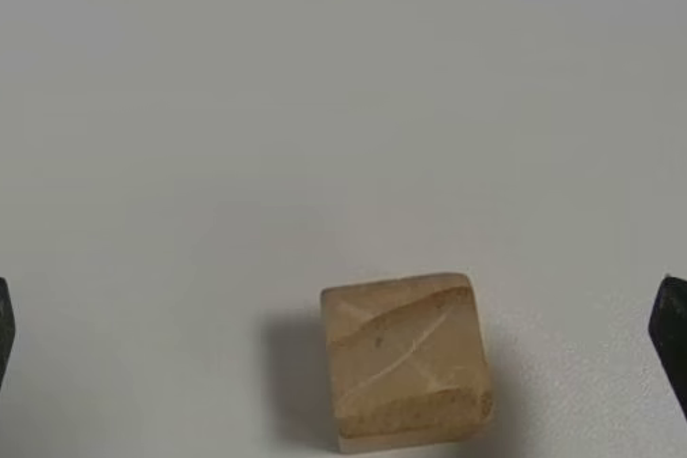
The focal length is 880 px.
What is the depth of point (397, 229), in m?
0.17
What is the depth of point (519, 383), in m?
0.16
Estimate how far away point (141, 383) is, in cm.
17.1
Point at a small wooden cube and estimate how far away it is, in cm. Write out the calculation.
Pixel: (407, 364)
Edges: (330, 372), (484, 352)
Span in the image = √((484 - 330)² + (372 - 352)²) = 155 px
Physical span ≈ 2.4 cm
Distance from the camera = focal length · physical span / span in the image = 880 · 2.4 / 155 = 13.6 cm
